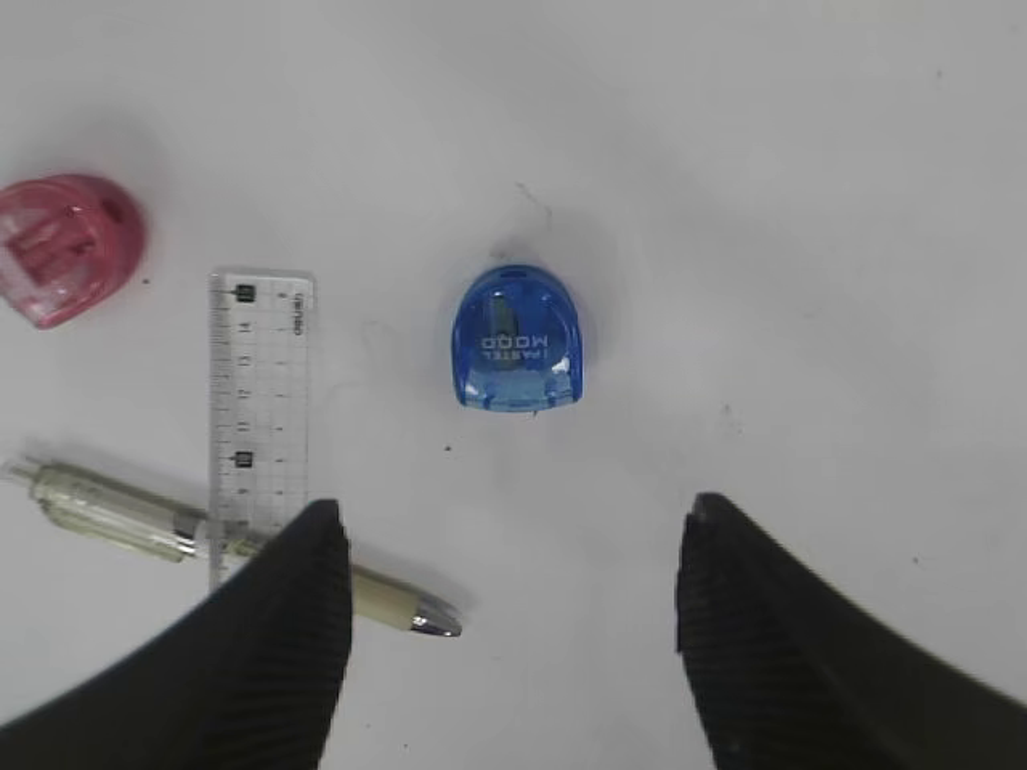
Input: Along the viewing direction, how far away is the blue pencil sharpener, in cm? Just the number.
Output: 21.2
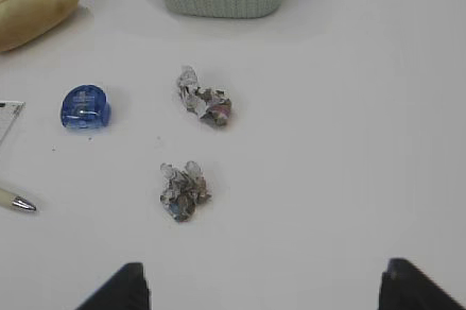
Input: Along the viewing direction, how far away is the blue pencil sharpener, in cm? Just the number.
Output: 43.6
